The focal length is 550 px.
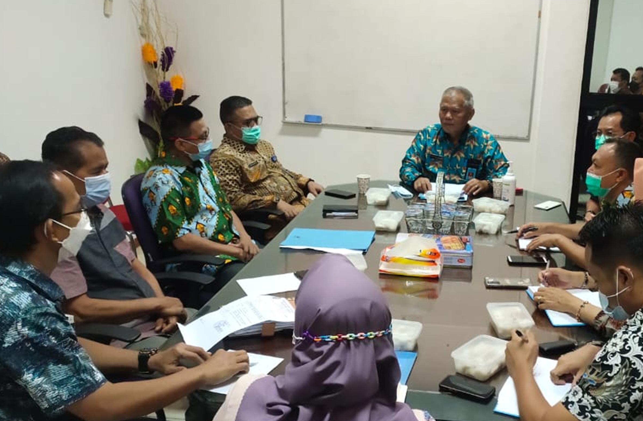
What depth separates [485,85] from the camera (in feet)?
13.4

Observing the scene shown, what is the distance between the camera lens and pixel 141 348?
1755mm

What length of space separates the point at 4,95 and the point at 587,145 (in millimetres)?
3812

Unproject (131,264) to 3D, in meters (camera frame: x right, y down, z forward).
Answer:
(-0.70, 0.20, 2.05)

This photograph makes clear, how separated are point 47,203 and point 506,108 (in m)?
3.59

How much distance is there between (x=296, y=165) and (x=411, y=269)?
114 inches

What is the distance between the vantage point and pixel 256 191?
3.21 metres

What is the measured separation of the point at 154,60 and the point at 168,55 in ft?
0.41

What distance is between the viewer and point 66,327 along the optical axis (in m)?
1.13

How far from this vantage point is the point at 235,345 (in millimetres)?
1400

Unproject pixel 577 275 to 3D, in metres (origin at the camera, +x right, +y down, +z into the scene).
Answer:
(0.80, 0.20, 1.71)

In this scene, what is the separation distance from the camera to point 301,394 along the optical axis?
92 centimetres

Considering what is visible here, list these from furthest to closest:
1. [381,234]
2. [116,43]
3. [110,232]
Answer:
[116,43], [381,234], [110,232]

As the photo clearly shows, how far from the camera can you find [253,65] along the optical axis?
4.46 m

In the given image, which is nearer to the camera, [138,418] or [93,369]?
[93,369]

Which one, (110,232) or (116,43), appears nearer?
(110,232)

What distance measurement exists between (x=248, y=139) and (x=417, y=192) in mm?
996

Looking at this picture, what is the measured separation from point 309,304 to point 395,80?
140 inches

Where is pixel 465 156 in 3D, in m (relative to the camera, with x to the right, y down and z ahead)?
(0.85, -0.32, 3.27)

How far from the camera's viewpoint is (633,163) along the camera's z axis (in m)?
2.21

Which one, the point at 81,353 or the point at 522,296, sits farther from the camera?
the point at 522,296

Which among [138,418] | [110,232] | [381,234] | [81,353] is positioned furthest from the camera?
[381,234]

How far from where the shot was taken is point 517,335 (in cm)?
130
